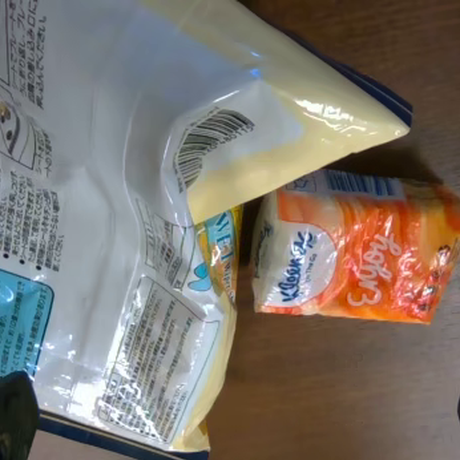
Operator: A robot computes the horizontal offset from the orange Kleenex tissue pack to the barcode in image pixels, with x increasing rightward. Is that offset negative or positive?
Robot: negative
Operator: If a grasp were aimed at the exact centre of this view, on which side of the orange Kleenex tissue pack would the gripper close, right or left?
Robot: left
